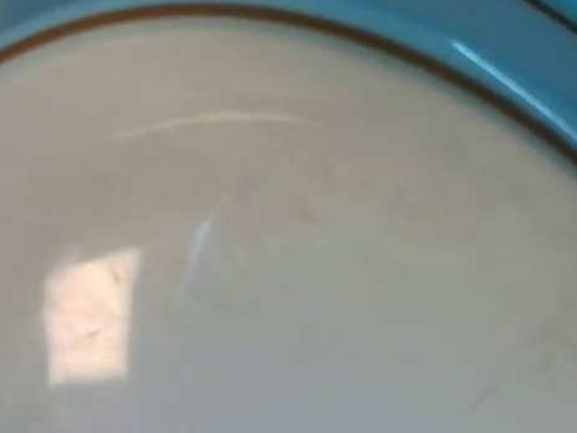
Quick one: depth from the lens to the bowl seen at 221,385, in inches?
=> 5.6 inches
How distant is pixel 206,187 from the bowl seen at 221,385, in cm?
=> 2.6 centimeters
